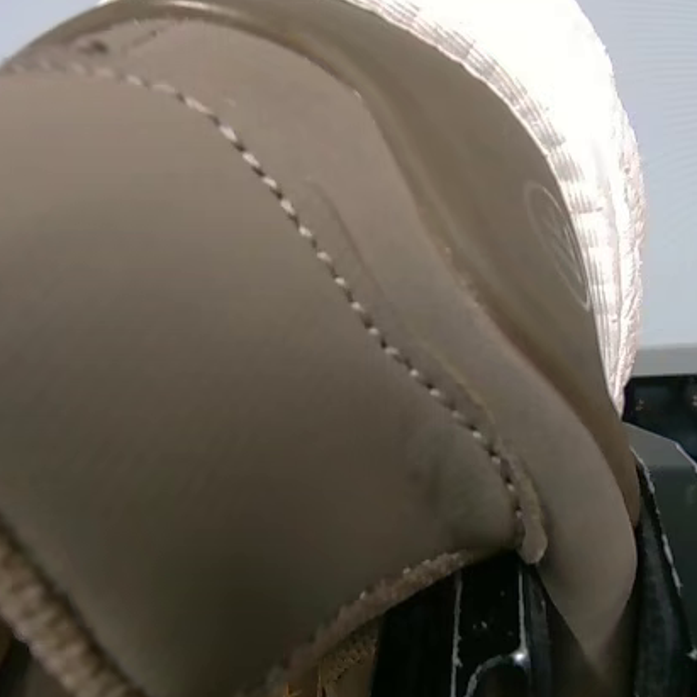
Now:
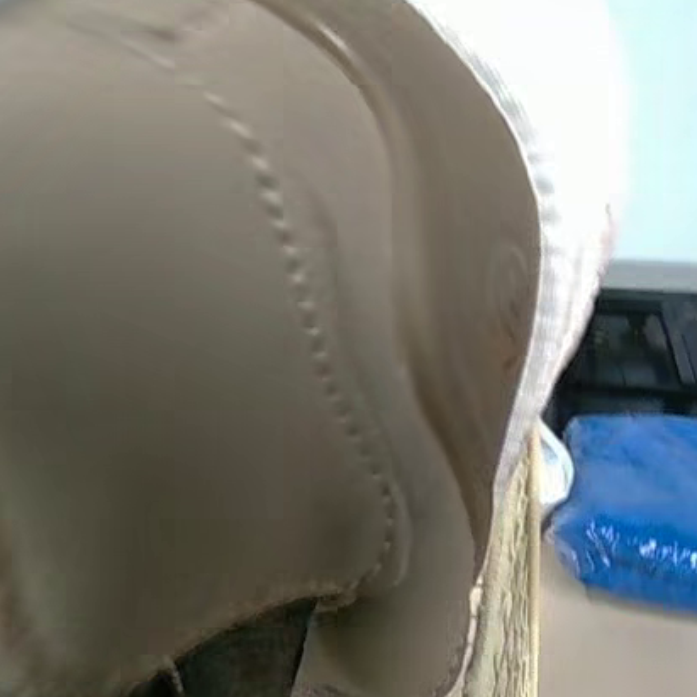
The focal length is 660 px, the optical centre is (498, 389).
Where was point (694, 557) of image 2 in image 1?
out of view
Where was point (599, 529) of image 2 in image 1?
hidden
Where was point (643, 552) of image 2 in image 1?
out of view
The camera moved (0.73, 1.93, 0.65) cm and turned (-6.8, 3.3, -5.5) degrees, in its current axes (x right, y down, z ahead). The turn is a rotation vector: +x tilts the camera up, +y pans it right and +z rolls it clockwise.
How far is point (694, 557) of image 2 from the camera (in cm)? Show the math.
In image 1: out of view, so can't triangulate
Estimated depth ≈ 35.4 cm
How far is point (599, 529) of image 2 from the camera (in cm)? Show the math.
In image 1: hidden, so can't triangulate
Estimated depth ≈ 36.6 cm
